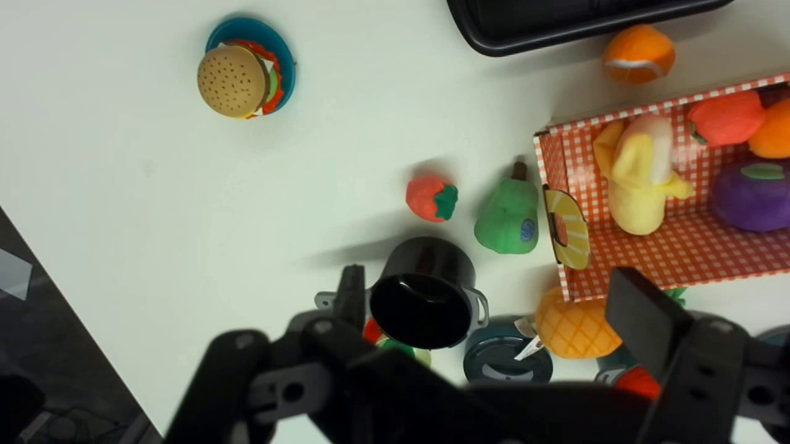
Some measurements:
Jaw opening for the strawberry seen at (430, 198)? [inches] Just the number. 2
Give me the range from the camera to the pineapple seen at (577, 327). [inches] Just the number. 19
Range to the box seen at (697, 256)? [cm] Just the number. 44
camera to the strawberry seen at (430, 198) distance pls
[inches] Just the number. 19
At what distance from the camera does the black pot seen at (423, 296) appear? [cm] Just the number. 59
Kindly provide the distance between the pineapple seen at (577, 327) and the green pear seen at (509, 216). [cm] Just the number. 15
